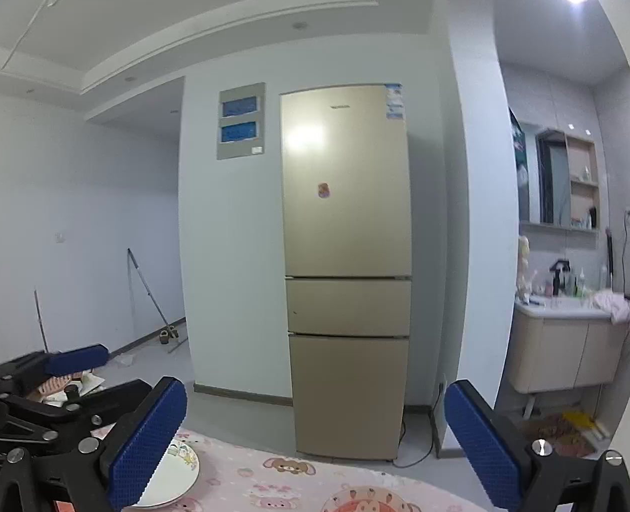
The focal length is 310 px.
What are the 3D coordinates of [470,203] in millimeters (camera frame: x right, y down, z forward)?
(649, -237, 1164)

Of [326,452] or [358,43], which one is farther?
[358,43]

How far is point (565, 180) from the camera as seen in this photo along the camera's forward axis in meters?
1.354

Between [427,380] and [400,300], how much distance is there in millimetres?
867

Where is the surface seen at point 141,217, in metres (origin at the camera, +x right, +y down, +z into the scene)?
(-1.933, -0.483, 3.030)

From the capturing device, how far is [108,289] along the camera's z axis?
8.409 ft

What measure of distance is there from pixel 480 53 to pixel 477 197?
736 mm

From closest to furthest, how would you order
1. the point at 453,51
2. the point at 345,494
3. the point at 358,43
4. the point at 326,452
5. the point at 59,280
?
the point at 345,494
the point at 453,51
the point at 326,452
the point at 358,43
the point at 59,280

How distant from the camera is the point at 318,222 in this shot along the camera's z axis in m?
1.237

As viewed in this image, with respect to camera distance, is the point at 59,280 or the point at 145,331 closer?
the point at 59,280

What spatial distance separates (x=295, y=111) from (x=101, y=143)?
94.64 inches

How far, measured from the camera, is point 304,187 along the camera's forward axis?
48.75 inches

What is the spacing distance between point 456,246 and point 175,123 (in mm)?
3026

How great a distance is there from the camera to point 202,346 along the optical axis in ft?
6.647

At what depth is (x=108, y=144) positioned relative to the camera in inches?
97.08

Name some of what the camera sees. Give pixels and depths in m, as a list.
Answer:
- tall gold fridge (347, 272): 1.226 m
- bench (265, 487): 0.410 m

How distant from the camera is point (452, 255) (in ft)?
4.854

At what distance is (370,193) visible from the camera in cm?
118.6
